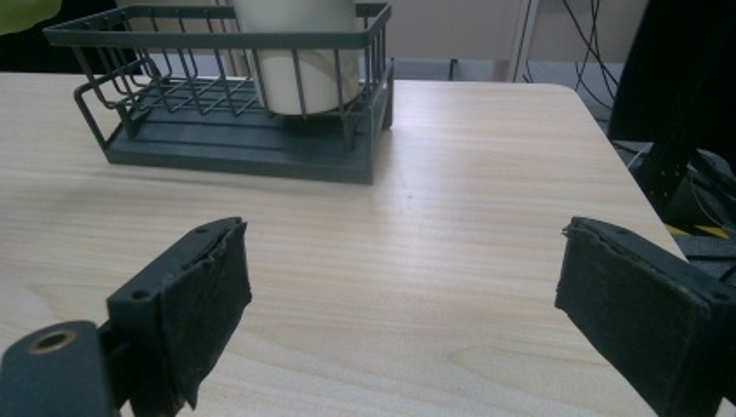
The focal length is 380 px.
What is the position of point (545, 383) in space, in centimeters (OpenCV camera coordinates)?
(7.5, 7.4, 15.8)

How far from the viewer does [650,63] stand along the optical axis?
1107 millimetres

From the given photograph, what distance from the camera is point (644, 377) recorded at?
7.1 cm

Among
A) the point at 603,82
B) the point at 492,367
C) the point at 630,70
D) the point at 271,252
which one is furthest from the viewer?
the point at 603,82

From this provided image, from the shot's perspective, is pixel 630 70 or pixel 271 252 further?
pixel 630 70

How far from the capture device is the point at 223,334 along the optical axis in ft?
0.267

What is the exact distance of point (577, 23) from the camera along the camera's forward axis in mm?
1320

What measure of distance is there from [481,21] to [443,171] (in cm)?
136.2

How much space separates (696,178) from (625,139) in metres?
0.230

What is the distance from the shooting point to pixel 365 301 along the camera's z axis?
195 millimetres

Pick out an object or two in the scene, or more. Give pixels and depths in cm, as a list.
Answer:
- basket [235, 131]: 30.6 cm

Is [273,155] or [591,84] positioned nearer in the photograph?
[273,155]

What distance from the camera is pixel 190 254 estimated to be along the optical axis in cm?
7.4

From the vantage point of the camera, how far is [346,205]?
0.847 ft

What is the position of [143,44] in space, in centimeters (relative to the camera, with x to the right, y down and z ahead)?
(-14.9, -10.9, 25.0)

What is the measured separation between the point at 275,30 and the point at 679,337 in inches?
9.36

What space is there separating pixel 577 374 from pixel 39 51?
1628 millimetres

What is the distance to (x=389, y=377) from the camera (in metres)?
0.162
